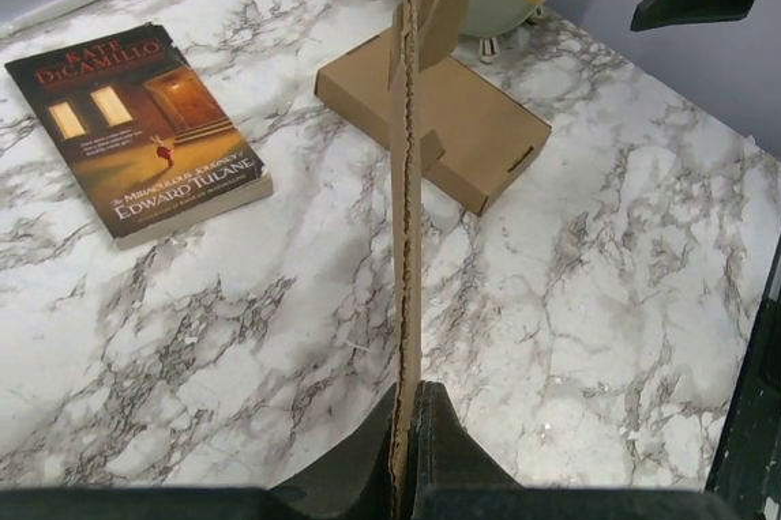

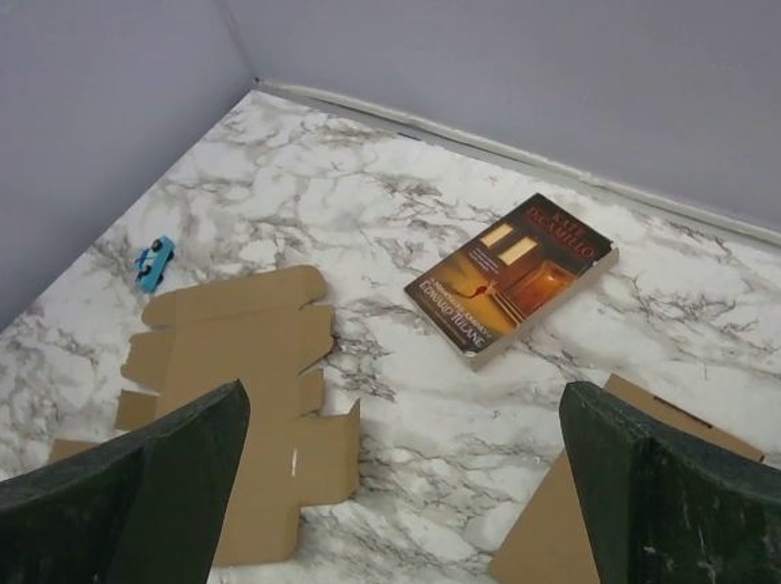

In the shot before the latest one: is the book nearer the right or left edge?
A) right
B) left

B

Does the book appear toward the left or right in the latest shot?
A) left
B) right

B

